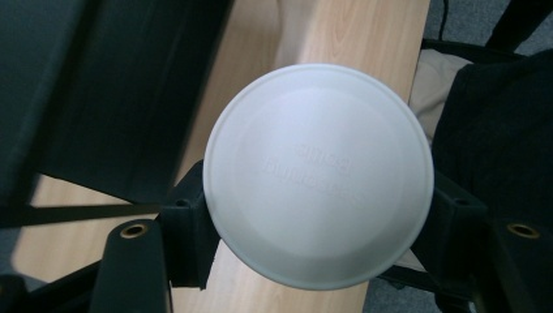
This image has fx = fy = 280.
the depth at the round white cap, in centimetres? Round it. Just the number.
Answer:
8
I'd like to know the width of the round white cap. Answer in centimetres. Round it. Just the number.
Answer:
6
